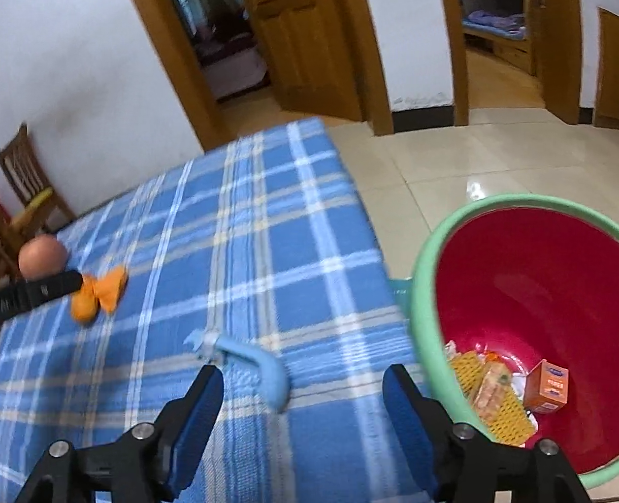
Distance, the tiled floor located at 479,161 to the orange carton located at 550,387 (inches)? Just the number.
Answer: 47.8
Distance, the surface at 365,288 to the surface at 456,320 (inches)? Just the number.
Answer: 9.2
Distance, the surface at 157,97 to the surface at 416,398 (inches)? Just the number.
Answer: 65.7
